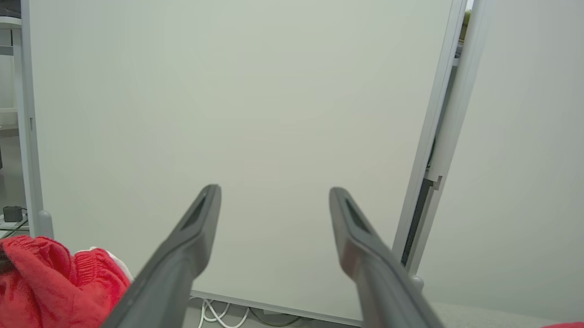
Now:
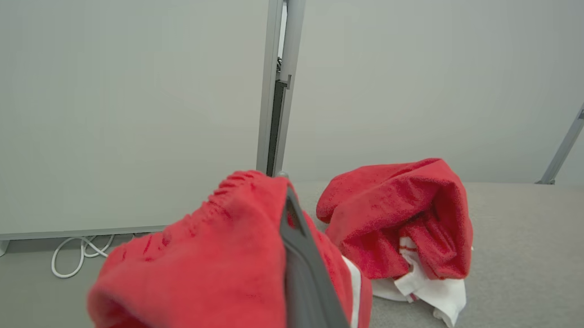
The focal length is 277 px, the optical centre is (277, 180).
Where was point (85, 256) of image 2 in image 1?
[204, 319]
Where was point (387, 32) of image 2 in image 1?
[560, 138]
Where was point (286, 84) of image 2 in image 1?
[433, 184]
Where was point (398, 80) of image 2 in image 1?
[571, 188]
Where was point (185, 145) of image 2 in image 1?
[320, 230]
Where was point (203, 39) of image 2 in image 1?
[357, 137]
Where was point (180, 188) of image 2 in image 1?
[305, 272]
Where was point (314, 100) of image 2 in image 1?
[464, 202]
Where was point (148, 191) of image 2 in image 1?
[275, 268]
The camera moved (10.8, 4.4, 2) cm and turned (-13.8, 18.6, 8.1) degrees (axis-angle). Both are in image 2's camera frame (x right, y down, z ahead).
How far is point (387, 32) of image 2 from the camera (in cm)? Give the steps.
In image 1: (560, 138)
Lens distortion: too large to triangulate
Depth by eye ≈ 64.5 cm
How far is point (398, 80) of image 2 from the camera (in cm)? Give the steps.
In image 1: (571, 188)
Lens distortion: too large to triangulate
Depth by eye ≈ 71.1 cm
